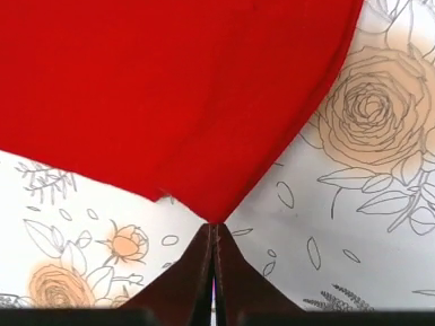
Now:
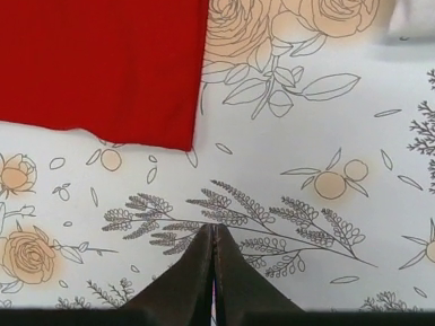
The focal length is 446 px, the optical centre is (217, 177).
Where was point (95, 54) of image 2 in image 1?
[222, 143]
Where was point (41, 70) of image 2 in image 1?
[163, 150]
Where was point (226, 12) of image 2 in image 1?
[373, 118]
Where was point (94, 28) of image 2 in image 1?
[224, 116]
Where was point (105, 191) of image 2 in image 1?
hidden
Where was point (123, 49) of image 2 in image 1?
[253, 141]
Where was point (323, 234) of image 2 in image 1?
out of view
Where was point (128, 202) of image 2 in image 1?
hidden
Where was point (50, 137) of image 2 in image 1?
[165, 214]
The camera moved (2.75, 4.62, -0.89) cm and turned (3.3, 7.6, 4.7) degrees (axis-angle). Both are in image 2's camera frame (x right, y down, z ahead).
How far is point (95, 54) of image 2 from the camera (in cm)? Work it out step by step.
Match in image 1: (222, 143)
Lens distortion: small
Without the rotation = (222, 143) rotated by (-3.3, -7.6, -4.7) degrees = (161, 171)
Parallax in y = 171 − 54 = 117 px
Pixels from centre = 171 − 177 = -6 px
Depth = (focal length × move down − pixels from centre × move ahead) ÷ parallax = (446 × 4.62 − (-6) × (-0.89)) ÷ 117 = (2060.52 − 5.34) ÷ 117 = 2055.18 ÷ 117 = 17.6 cm
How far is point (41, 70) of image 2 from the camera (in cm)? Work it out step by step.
Match in image 1: (163, 150)
Lens distortion: small
Without the rotation = (163, 150) rotated by (-3.3, -7.6, -4.7) degrees = (101, 182)
Parallax in y = 182 − 70 = 112 px
Pixels from centre = 182 − 177 = 5 px
Depth = (focal length × move down − pixels from centre × move ahead) ÷ parallax = (446 × 4.62 − 5 × (-0.89)) ÷ 112 = (2060.52 − (-4.45)) ÷ 112 = 2064.97 ÷ 112 = 18.4 cm
